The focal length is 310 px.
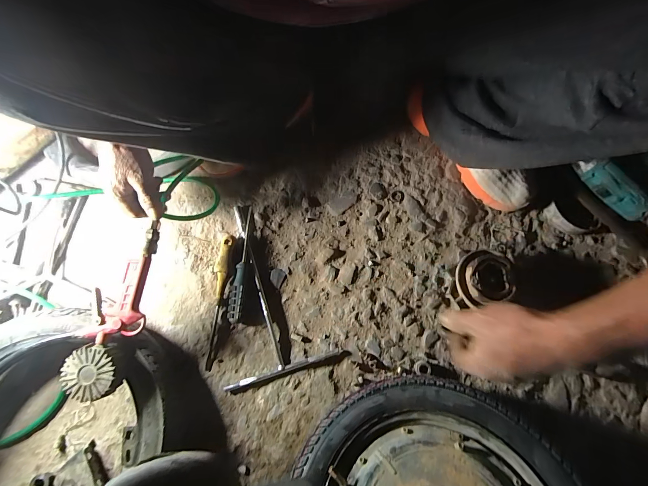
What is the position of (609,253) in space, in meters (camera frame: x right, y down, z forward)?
(0.504, 0.018, 0.545)

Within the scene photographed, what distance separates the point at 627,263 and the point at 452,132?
1.279 ft

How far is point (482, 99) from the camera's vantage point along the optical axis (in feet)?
1.41

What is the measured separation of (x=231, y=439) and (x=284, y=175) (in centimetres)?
44.5

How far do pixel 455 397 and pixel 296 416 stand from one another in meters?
0.24

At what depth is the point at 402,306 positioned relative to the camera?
1.709 ft

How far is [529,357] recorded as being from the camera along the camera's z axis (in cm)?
27.0

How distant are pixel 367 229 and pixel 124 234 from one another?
474 millimetres

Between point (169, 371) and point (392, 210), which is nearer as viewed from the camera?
point (169, 371)

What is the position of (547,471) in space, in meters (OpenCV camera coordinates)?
(0.262, 0.268, 0.361)

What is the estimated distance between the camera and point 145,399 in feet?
1.44

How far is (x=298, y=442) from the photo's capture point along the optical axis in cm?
47.3

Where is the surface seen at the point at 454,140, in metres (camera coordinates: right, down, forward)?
(0.203, -0.160, 0.480)

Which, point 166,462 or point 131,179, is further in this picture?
point 131,179

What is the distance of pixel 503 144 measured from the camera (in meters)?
0.41

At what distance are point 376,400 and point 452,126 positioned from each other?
1.398ft

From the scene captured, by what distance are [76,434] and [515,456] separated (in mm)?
629

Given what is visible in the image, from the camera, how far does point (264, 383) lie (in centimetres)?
49.3

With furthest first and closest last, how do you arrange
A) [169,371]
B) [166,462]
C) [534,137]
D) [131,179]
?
[169,371] → [131,179] → [534,137] → [166,462]

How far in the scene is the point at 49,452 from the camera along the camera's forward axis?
47.4cm

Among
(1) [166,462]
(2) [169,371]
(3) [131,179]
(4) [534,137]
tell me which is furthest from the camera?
(2) [169,371]

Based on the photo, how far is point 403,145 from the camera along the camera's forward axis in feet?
1.90

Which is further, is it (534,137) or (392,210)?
(392,210)
